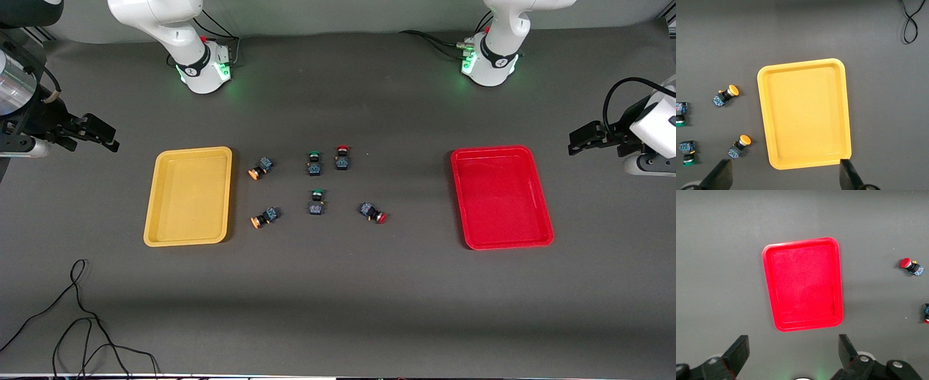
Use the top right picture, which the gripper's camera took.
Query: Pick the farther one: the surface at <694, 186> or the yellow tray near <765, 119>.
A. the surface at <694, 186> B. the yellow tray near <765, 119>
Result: B
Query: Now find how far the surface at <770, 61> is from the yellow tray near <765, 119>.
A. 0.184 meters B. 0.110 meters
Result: A
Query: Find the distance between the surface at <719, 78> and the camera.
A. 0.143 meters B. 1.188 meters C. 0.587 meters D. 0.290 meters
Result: C
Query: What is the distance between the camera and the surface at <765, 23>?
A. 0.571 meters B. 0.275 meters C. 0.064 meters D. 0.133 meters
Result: A
